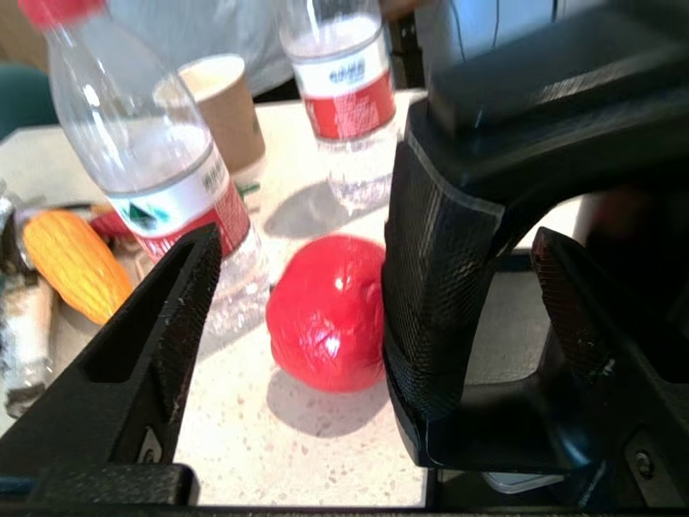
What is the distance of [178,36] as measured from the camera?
59.3 centimetres

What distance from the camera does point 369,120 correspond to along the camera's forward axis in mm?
318

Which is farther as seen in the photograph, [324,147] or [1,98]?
[1,98]

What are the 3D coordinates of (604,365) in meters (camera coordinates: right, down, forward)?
(0.052, 0.021, 0.094)

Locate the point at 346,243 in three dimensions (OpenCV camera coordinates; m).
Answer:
(0.001, -0.008, 0.224)

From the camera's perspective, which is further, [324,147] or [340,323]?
[324,147]

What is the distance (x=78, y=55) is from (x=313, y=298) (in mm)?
149

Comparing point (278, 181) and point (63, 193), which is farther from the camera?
point (63, 193)

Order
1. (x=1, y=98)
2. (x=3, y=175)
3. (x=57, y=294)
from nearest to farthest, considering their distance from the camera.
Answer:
(x=57, y=294)
(x=3, y=175)
(x=1, y=98)

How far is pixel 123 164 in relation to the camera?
0.734 feet

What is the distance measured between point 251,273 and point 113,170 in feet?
0.36

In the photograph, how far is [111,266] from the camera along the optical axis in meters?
0.35

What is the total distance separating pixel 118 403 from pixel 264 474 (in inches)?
8.19

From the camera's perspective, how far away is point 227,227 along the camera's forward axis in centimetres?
26.9

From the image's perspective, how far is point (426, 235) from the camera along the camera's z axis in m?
0.10

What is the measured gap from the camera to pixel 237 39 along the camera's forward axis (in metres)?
0.61

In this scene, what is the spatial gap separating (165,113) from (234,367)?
164mm

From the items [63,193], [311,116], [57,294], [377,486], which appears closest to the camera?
[377,486]

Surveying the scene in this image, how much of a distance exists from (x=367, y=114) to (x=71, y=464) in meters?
0.29

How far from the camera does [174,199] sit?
0.24 meters

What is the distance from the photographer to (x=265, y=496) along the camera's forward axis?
0.25 m

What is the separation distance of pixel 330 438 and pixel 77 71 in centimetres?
22.2

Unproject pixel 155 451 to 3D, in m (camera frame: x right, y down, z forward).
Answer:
(-0.033, 0.034, 0.081)
